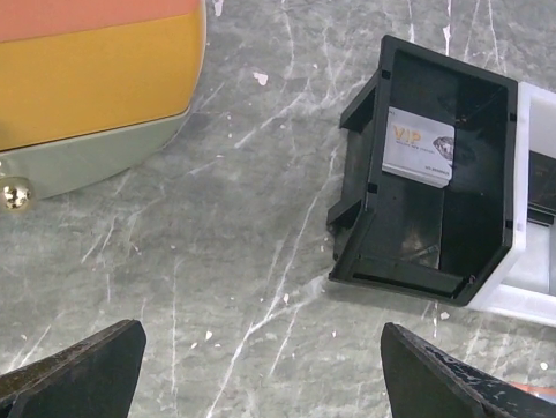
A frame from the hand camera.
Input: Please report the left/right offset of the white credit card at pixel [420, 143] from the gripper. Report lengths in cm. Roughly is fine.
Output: Right by 12 centimetres.
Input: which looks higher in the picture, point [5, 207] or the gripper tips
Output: Point [5, 207].
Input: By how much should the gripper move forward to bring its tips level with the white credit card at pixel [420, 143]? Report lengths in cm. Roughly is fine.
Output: 27 centimetres.
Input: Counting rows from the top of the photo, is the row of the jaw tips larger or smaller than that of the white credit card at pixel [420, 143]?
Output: Larger.
